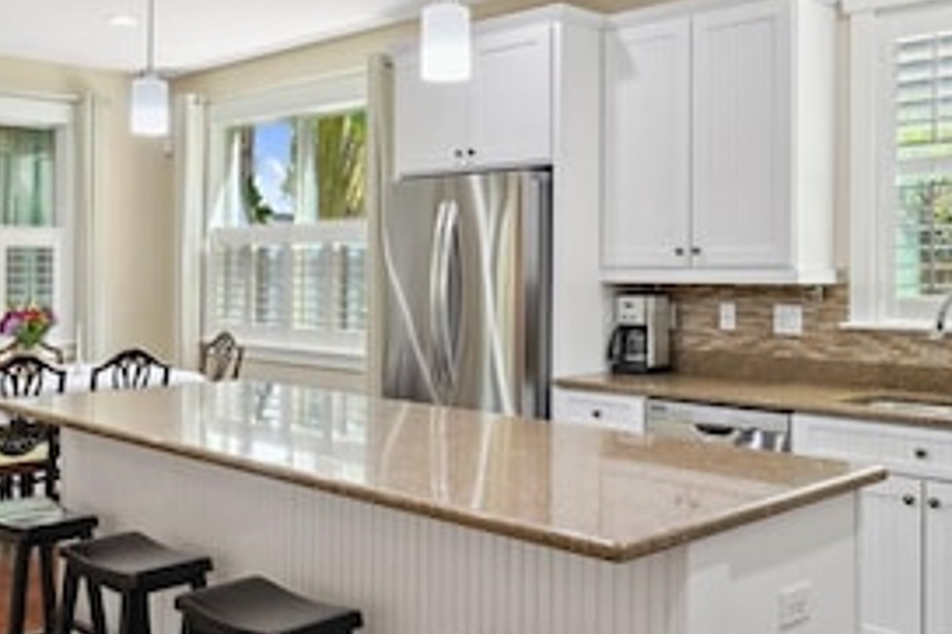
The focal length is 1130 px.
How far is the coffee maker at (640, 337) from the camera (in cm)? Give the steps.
Edges: (640, 291), (640, 374)
Physical size ~ 35.6 cm
Apparent size = 374 - 291 = 83 px
Distance from the camera = focal length * physical size / apparent size = 1130 * 35.6 / 83 = 484.7 cm
